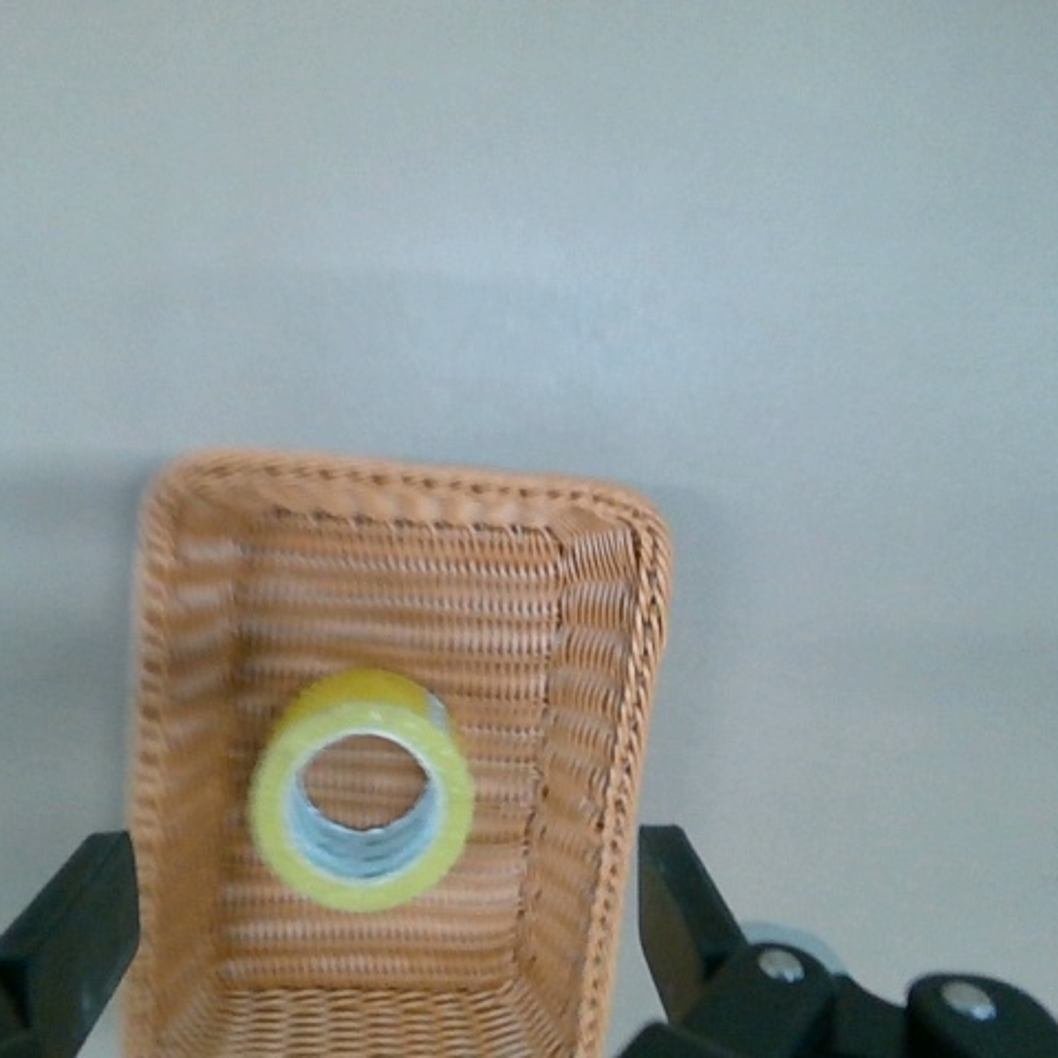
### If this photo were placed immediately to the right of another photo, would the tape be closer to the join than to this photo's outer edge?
yes

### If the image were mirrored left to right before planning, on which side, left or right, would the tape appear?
right

